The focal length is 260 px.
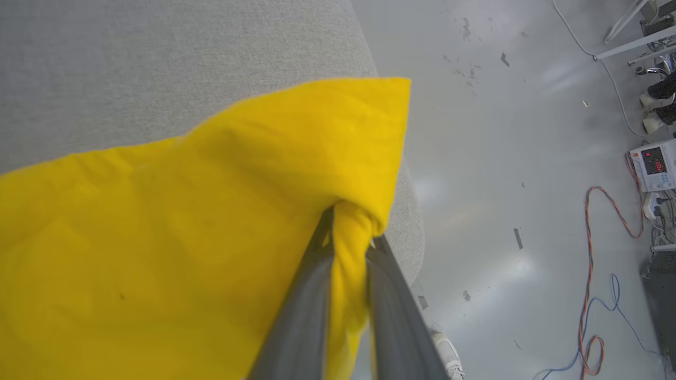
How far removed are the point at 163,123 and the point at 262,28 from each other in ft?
0.381

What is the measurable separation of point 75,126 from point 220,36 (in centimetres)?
11.7

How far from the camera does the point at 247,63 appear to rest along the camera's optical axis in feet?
0.675

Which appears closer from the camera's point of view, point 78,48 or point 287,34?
point 78,48

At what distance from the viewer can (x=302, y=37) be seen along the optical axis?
23.6 centimetres

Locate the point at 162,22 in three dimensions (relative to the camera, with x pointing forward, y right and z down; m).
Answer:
(0.183, -0.127, -0.121)

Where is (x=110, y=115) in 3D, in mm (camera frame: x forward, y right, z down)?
(160, -144, -46)

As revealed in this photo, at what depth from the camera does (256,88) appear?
8.07 inches

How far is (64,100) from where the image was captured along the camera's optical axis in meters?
0.150

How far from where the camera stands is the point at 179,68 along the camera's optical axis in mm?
183

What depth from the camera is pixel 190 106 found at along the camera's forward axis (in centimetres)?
18.2

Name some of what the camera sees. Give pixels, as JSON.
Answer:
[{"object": "floor", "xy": [502, 184]}]

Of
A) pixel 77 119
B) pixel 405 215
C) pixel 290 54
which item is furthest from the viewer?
pixel 405 215

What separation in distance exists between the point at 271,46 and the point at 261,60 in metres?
0.019

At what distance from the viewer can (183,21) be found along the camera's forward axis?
190mm

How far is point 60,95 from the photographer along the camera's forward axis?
150 millimetres

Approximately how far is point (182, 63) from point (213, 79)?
2.2 centimetres

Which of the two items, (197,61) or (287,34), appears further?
(287,34)
